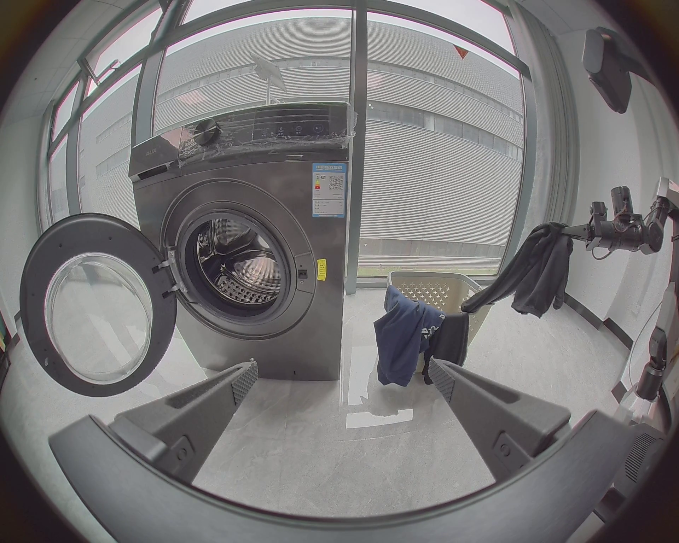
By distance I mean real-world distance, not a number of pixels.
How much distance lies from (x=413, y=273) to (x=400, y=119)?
0.945 meters

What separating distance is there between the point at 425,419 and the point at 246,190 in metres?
0.854

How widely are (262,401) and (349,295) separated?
2.688ft

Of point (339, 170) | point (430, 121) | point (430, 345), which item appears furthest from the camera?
point (430, 121)

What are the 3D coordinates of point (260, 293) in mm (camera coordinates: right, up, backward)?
(-266, -78, -596)

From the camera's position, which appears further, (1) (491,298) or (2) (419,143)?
(2) (419,143)

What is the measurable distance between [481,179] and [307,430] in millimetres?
1767

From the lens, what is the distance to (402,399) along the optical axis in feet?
1.864

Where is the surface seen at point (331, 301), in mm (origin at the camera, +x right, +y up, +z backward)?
(-19, -77, -466)

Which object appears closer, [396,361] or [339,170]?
[339,170]

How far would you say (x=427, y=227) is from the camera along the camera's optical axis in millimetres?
1210

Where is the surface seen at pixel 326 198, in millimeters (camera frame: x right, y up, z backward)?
(-26, 149, -357)

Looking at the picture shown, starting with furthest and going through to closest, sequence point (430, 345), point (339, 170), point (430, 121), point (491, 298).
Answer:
point (430, 121), point (430, 345), point (491, 298), point (339, 170)

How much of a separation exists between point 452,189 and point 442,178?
0.114 meters

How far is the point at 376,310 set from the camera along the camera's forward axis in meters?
1.063

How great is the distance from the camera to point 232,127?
279 millimetres

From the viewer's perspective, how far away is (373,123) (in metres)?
0.892

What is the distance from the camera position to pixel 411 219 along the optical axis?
117.6cm

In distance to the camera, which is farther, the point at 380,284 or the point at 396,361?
the point at 380,284

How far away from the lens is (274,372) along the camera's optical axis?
1.963 ft

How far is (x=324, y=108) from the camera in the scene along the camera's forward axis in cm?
28.0

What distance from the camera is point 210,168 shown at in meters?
0.313

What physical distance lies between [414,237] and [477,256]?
2.198 feet
